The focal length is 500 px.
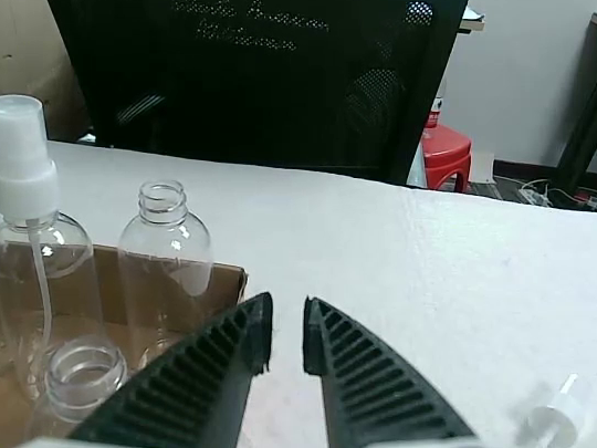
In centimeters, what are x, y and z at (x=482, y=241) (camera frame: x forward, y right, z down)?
(45.0, 16.6, 1.6)

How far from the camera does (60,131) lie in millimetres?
1636

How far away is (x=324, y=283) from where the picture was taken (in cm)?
37.8

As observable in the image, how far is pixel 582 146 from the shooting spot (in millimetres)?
2229

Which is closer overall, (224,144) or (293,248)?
(293,248)

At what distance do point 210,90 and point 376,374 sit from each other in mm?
568

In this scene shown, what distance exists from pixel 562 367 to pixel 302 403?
0.174m

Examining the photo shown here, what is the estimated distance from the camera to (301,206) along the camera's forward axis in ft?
1.545

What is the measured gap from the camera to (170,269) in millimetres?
243

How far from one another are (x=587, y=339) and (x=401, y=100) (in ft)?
1.113

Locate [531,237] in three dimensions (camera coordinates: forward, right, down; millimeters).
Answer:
(467, 217, 12)

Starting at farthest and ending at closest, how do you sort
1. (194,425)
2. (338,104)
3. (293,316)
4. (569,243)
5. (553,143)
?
(553,143), (338,104), (569,243), (293,316), (194,425)

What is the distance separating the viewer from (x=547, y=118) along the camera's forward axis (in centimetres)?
226.0

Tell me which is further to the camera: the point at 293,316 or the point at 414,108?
the point at 414,108

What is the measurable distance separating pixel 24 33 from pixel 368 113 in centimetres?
121.5

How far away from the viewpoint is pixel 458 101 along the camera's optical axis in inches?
89.74

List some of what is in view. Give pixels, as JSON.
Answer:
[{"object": "black mesh chair", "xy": [269, 65]}]

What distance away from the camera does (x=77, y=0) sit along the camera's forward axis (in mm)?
585
